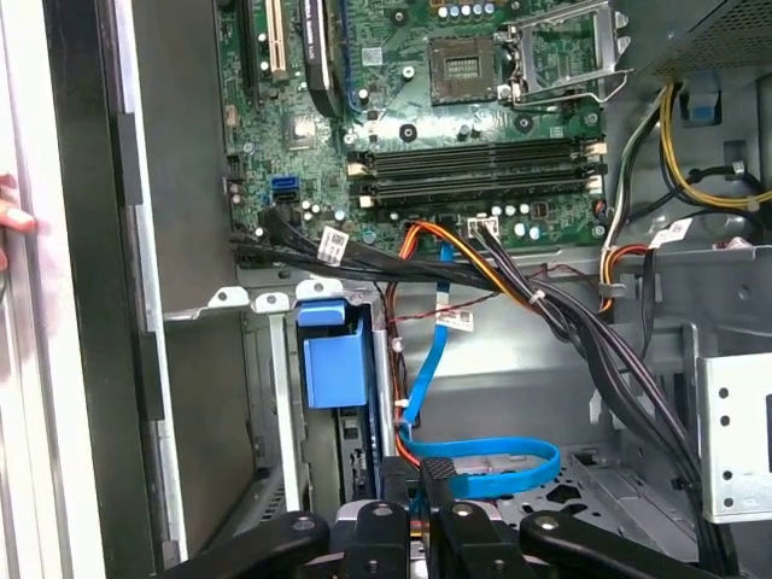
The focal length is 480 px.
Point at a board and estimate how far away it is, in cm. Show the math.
Position in the image: (392, 39)
Opposite edges: (224, 126), (601, 123)
Apparent size = √((601 - 224)² + (126 - 123)²) = 377 px
Actual size ≈ 24.6 cm
Depth = focal length × actual size / apparent size = 480 × 24.6 / 377 = 31.3 cm
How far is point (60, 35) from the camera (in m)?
0.158
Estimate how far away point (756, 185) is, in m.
0.313
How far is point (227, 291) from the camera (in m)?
0.177
